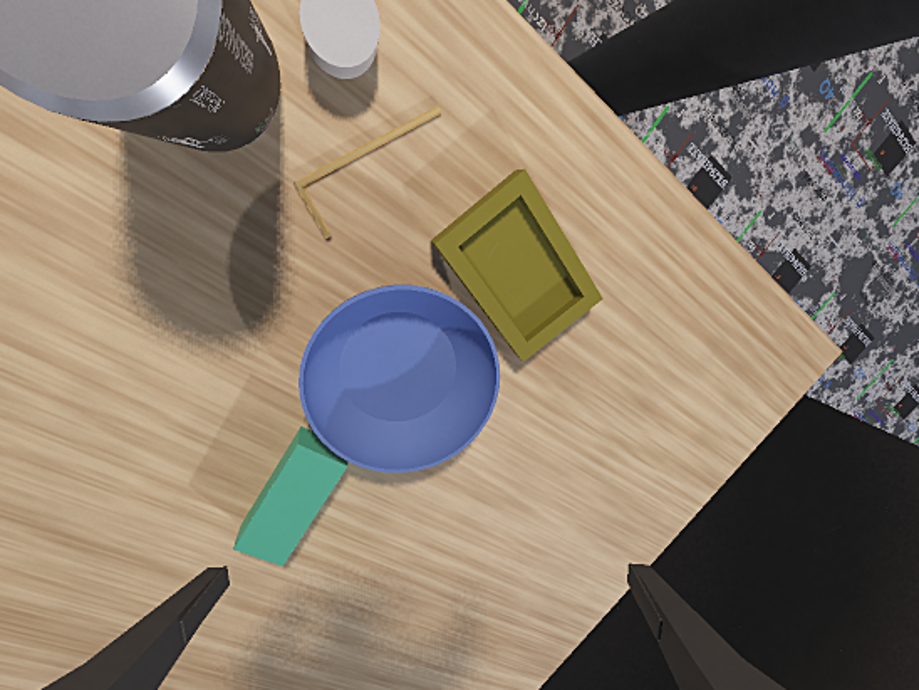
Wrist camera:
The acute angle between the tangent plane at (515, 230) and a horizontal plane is 0°.
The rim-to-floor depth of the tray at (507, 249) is 8 millimetres.
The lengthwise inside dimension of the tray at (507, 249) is 68 millimetres.
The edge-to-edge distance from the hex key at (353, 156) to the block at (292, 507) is 110 millimetres.
